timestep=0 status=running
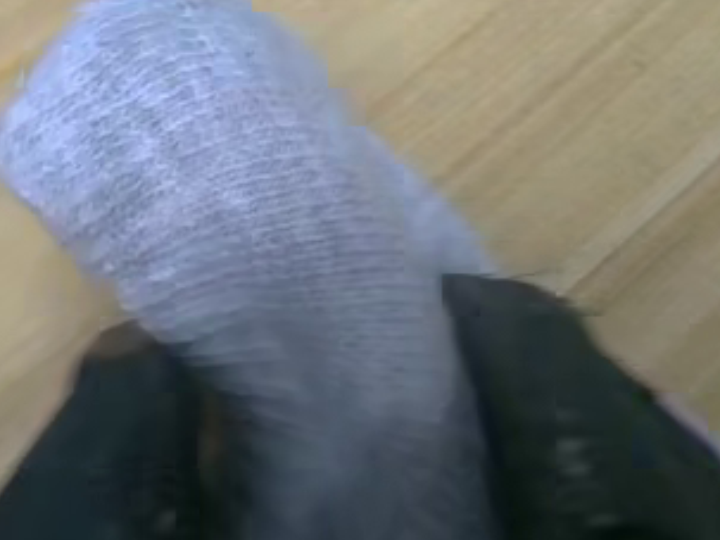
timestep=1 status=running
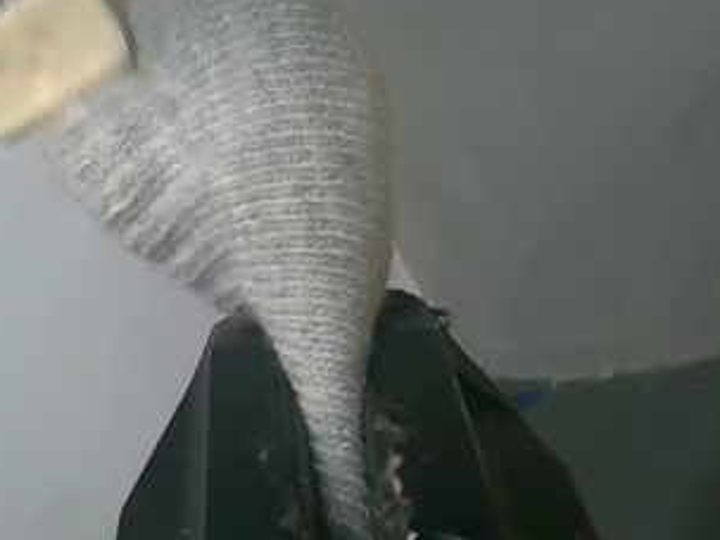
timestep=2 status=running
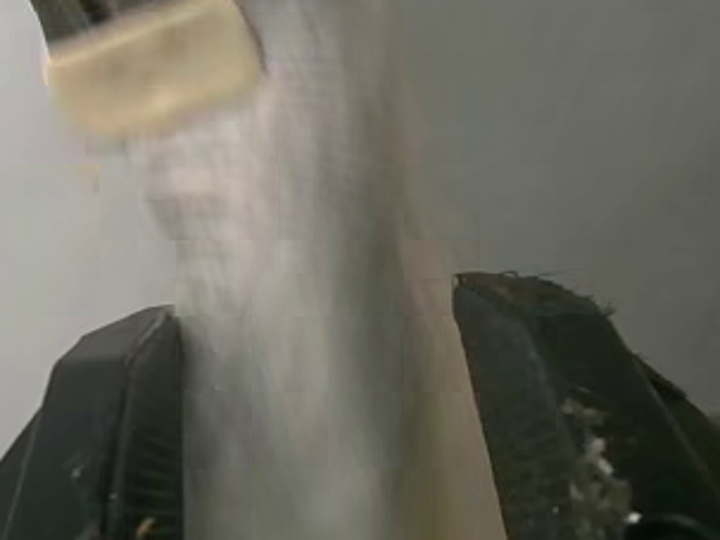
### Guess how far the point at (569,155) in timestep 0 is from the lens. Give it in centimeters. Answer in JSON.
{"value_cm": 12.1}

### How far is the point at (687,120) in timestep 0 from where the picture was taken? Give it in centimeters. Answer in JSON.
{"value_cm": 12.6}

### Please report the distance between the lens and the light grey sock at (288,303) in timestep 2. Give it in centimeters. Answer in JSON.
{"value_cm": 9.9}

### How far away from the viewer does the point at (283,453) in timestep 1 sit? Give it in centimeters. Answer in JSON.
{"value_cm": 7.0}

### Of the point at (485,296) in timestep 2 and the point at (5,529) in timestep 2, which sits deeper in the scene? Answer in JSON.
{"value": "point at (485,296) in timestep 2"}

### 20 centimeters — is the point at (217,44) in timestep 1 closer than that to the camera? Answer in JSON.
{"value": true}

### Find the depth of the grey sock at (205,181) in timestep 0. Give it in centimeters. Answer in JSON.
{"value_cm": 8.7}

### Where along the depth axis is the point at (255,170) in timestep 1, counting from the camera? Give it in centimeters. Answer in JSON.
{"value_cm": 8.4}

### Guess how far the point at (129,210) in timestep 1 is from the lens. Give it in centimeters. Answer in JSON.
{"value_cm": 8.8}

